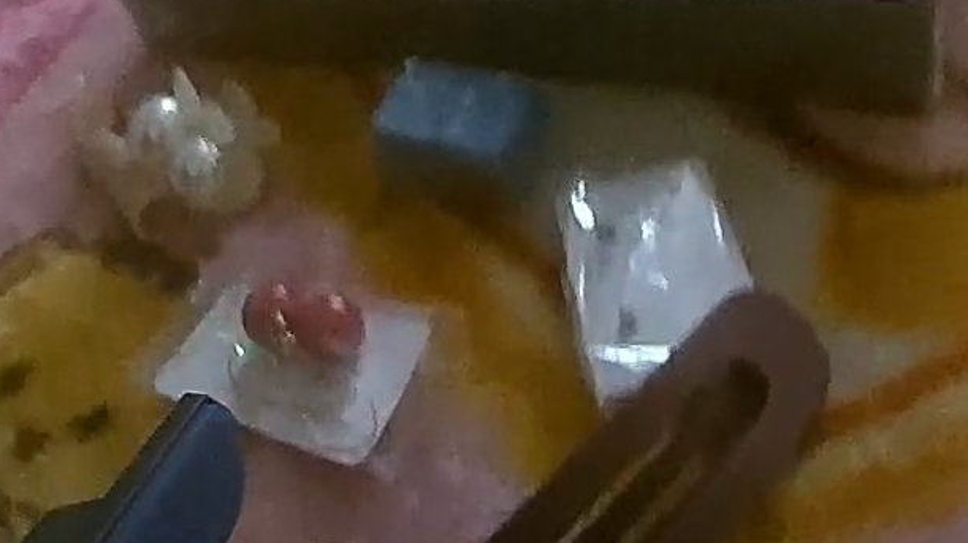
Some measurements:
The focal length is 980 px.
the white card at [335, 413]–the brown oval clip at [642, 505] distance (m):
0.076
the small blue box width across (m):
0.045
